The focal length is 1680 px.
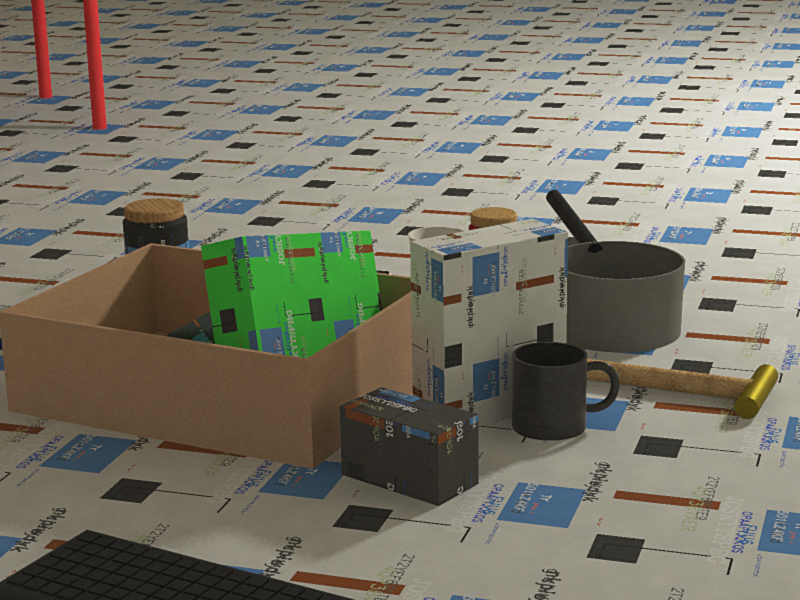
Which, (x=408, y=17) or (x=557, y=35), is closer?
(x=557, y=35)

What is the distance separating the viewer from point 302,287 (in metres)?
1.863

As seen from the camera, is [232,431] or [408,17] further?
[408,17]

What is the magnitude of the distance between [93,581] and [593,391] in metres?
0.694

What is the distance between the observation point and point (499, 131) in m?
3.284

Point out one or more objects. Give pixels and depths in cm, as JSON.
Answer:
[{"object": "box", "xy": [410, 445], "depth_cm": 166.4}]

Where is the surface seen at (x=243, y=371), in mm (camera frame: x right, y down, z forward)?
(-164, 75, 1758)

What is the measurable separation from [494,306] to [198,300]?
0.470m

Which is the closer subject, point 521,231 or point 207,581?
point 207,581

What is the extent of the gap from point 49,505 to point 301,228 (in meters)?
1.031

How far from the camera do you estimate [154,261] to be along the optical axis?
84.30 inches

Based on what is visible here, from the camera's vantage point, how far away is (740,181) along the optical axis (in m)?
2.874

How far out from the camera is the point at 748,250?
2481mm

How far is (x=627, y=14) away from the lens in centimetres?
468.7

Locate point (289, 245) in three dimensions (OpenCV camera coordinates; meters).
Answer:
(-0.122, -0.060, 1.856)

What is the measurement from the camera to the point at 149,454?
5.900ft

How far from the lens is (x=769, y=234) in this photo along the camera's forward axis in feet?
8.399

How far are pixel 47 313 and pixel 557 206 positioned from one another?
0.731 m
